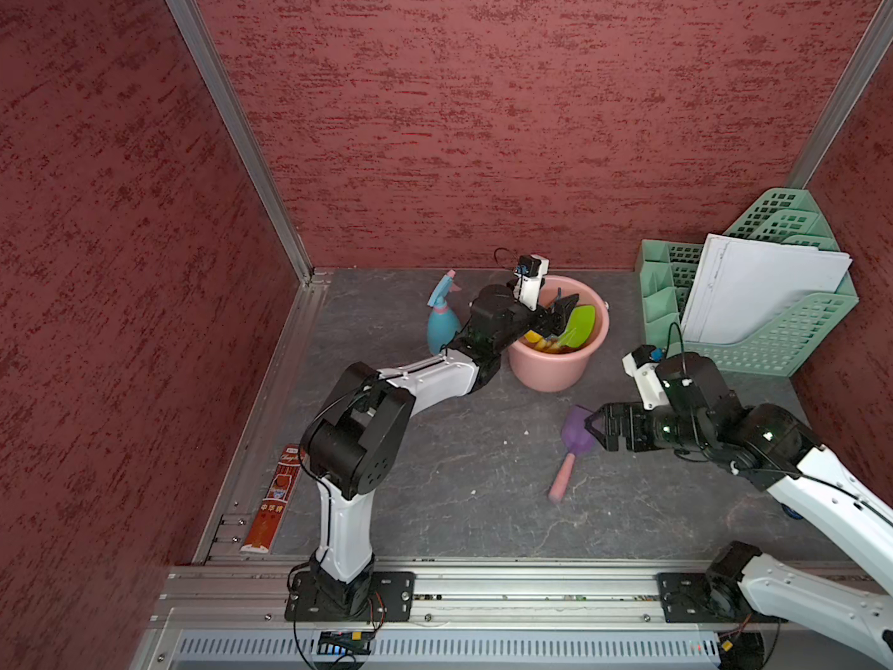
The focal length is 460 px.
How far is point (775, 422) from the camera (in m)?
0.50
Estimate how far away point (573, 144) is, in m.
0.98
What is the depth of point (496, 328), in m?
0.73
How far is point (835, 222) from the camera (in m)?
0.94
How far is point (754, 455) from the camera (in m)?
0.48
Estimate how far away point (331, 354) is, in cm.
106.4
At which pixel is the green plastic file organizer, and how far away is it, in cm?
(762, 298), 93.3 cm
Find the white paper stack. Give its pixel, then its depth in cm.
(733, 287), 92.5 cm
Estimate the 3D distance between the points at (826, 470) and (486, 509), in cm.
56.5
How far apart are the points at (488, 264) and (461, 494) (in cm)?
62.2
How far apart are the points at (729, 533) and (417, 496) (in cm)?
57.3
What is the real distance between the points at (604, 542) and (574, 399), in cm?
28.8
